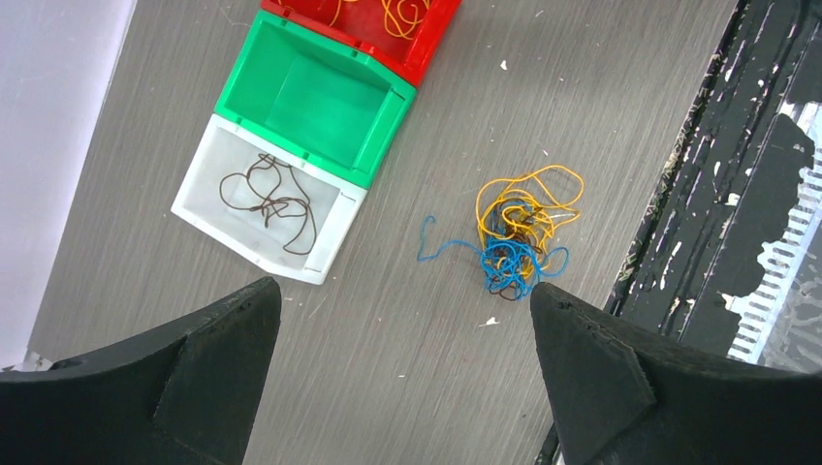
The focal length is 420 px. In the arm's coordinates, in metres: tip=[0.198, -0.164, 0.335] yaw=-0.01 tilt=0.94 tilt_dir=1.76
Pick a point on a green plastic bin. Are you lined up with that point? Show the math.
Green plastic bin: pixel (312, 94)
Going straight down, the gripper lands at: (478, 264)
Gap right in the picture ≈ -0.201 m
Gap up in the picture ≈ 0.202 m
Picture right, in the arm's axes = (cos(yaw), sin(yaw)) = (cos(-0.01), sin(-0.01)) = (1.000, -0.010)
Picture up, in the arm's axes = (-sin(yaw), cos(yaw)) = (0.010, 1.000)
Move = gap right × picture right + gap up × picture up = -0.201 × (1.000, -0.010) + 0.202 × (0.010, 1.000) = (-0.199, 0.204) m
New position = tip + move = (0.198, -0.164) + (-0.199, 0.204) = (-0.001, 0.040) m
Length of the move = √((-0.199)² + 0.204²) = 0.285 m
Lined up (within 0.02 m)? 0.285 ≥ 0.02, so no
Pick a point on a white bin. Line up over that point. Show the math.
White bin: pixel (230, 149)
Going straight down, the gripper lands at: (478, 264)
Gap right in the picture ≈ -0.280 m
Gap up in the picture ≈ 0.129 m
Picture right, in the arm's axes = (cos(yaw), sin(yaw)) = (cos(-0.01), sin(-0.01)) = (1.000, -0.010)
Picture up, in the arm's axes = (-sin(yaw), cos(yaw)) = (0.010, 1.000)
Move = gap right × picture right + gap up × picture up = -0.280 × (1.000, -0.010) + 0.129 × (0.010, 1.000) = (-0.279, 0.132) m
New position = tip + move = (0.198, -0.164) + (-0.279, 0.132) = (-0.081, -0.032) m
Length of the move = √((-0.279)² + 0.132²) = 0.309 m
Lined up already (within 0.02 m)? 0.309 ≥ 0.02, so no
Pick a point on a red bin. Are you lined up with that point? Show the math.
Red bin: pixel (352, 21)
Going straight down, the gripper lands at: (478, 264)
Gap right in the picture ≈ -0.150 m
Gap up in the picture ≈ 0.285 m
Picture right, in the arm's axes = (cos(yaw), sin(yaw)) = (cos(-0.01), sin(-0.01)) = (1.000, -0.010)
Picture up, in the arm's axes = (-sin(yaw), cos(yaw)) = (0.010, 1.000)
Move = gap right × picture right + gap up × picture up = -0.150 × (1.000, -0.010) + 0.285 × (0.010, 1.000) = (-0.147, 0.286) m
New position = tip + move = (0.198, -0.164) + (-0.147, 0.286) = (0.051, 0.122) m
Length of the move = √((-0.147)² + 0.286²) = 0.322 m
Lined up (within 0.02 m)? 0.322 ≥ 0.02, so no
